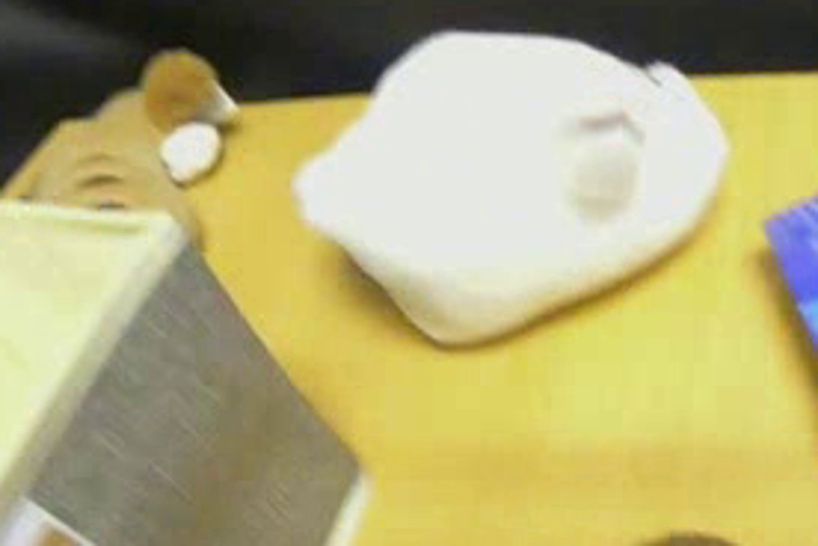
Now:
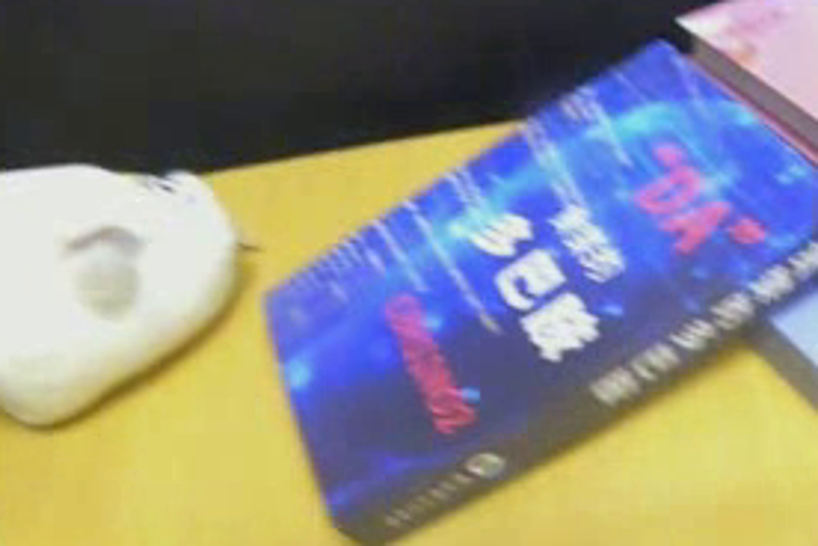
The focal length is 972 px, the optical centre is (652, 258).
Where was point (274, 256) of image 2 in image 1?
[759, 181]
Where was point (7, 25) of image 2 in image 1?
out of view
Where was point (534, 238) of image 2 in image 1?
out of view
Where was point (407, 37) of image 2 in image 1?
out of view
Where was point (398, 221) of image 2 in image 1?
out of view
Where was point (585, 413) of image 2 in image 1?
out of view
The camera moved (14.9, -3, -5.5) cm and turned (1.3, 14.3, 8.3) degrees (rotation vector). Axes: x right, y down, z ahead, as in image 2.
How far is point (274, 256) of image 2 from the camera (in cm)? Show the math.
Match in image 1: (759, 181)
Lens distortion: too large to triangulate
Estimated depth ~ 57.7 cm
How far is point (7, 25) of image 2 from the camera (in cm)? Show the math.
Match in image 1: out of view, so can't triangulate
Estimated depth ~ 58.3 cm
